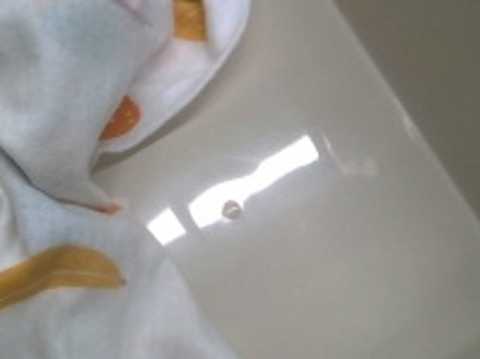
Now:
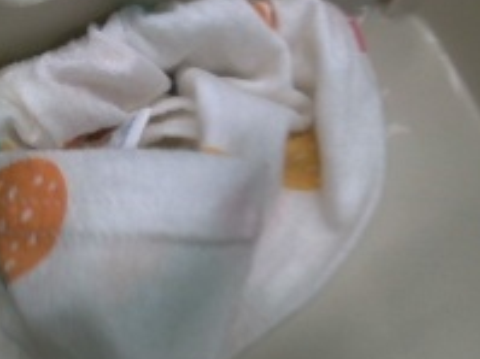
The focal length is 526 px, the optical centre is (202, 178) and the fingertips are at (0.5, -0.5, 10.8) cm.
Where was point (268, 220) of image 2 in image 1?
[168, 57]
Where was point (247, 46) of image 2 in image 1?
out of view
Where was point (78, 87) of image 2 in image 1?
out of view
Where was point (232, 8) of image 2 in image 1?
out of view
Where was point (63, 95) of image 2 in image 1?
out of view
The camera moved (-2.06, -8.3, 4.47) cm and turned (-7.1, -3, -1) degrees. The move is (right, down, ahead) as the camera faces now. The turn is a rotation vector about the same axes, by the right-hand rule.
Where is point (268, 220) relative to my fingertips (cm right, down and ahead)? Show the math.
Match in image 1: (168, 57)
Lens distortion: small
With the camera's turn undone = (168, 57) rotated by (7.1, 3, 1) degrees = (198, -14)
Parallax in y = -14 - 220 = -234 px
Pixels from centre = -14 - 178 = -192 px
Depth = (focal length * move down - pixels from centre * move ahead) / parallax = (526 * (-8.3) - (-192) * 4.47) / (-234) = (-4365.8 - (-858.24)) / (-234) = -3507.56 / (-234) = 15.0 cm
Right of the camera = (x - centre x) * depth / focal length = (268 - 202) * 15.0 / 526 = 1.9 cm
Down from the camera = (y - centre y) * depth / focal length = (220 - 178) * 15.0 / 526 = 1.2 cm
Offset = (right, down, depth) - fingertips = (1.9, 1.2, 15.0) - (0.5, -0.5, 10.8) = (1.4, 1.7, 4.2) cm
Between the fingers? no
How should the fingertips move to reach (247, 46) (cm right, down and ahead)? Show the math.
Match in image 1: out of view, so can't triangulate
Depth: about 13.4 cm
Right of the camera = (x - centre x) * depth / focal length = (247 - 202) * 13.4 / 526 = 1.1 cm
Down from the camera = (y - centre y) * depth / focal length = (46 - 178) * 13.4 / 526 = -3.4 cm
Offset = (right, down, depth) - fingertips = (1.1, -3.4, 13.4) - (0.5, -0.5, 10.8) = (0.6, -2.9, 2.6) cm
Between the fingers? no
